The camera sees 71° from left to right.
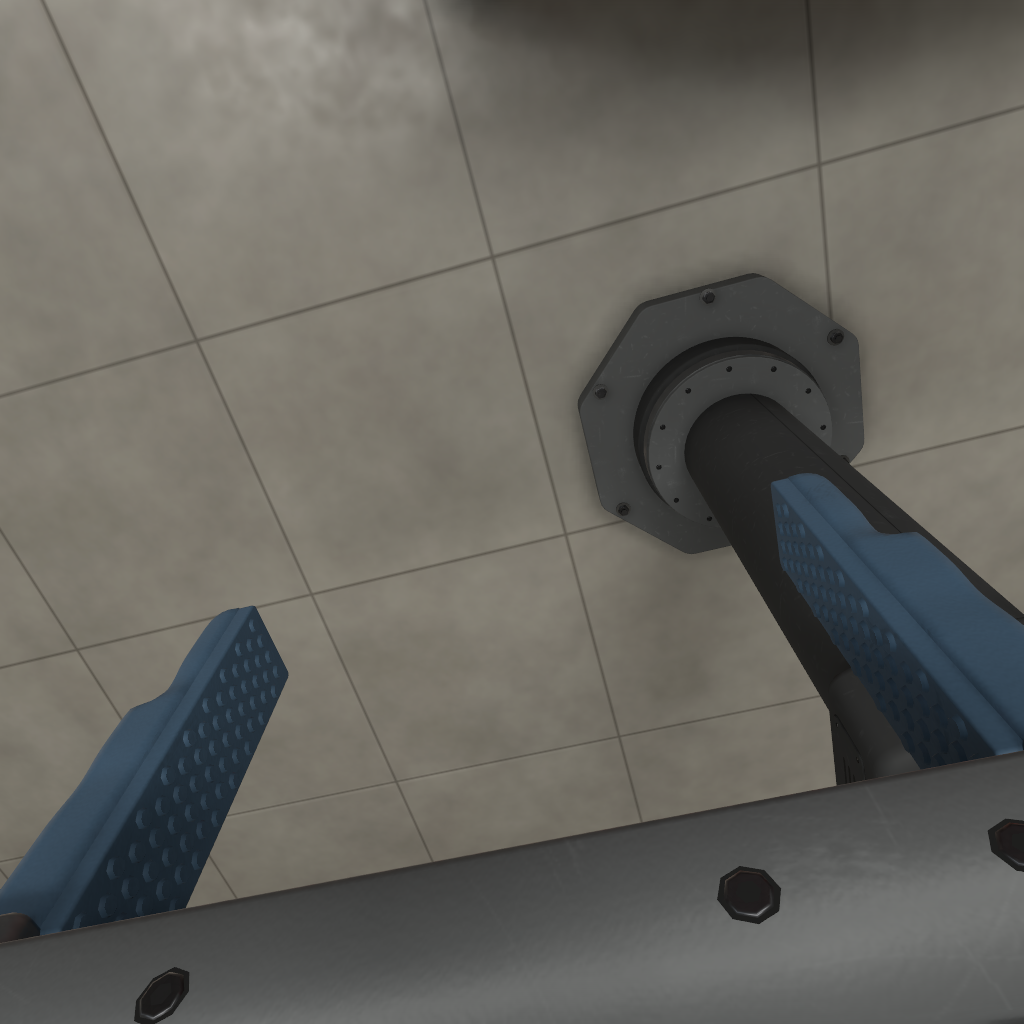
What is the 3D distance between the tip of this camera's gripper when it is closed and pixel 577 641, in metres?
1.295

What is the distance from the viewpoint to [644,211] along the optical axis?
1082 mm

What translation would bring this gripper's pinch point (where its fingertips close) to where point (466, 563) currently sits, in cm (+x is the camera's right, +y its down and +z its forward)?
(-8.6, 8.1, 118.9)

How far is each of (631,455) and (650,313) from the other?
0.234m

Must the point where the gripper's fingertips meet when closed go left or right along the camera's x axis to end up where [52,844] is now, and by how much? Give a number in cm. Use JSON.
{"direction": "left", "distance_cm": 6.6}

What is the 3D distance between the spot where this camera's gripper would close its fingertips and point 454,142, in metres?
1.050

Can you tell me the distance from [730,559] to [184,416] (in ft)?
3.303

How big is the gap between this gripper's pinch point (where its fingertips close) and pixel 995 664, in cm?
8.9

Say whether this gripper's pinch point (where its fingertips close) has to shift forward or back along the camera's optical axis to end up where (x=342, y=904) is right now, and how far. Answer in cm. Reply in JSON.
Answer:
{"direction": "back", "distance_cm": 8.9}

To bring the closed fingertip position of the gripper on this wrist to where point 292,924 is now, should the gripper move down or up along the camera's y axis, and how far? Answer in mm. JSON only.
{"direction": "down", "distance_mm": 22}

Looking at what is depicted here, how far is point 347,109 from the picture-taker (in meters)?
1.025

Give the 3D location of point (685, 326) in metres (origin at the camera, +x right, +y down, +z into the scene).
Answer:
(0.269, -0.288, 1.110)

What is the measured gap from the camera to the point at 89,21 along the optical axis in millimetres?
979

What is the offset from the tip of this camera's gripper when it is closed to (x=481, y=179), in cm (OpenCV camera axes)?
(-4.6, -51.0, 91.0)

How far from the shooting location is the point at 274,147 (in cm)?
104.5

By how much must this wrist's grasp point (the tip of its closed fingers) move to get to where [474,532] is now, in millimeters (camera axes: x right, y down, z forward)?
(-69, 22, 1162)

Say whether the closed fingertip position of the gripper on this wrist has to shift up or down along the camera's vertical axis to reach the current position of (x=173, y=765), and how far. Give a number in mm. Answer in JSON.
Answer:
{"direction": "down", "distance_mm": 26}

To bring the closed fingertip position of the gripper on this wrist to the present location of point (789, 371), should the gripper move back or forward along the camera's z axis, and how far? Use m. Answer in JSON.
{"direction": "forward", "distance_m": 0.892}

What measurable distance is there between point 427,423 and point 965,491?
3.164ft

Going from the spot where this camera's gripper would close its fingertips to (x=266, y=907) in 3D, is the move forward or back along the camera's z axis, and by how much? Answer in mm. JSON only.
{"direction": "back", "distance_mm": 87}
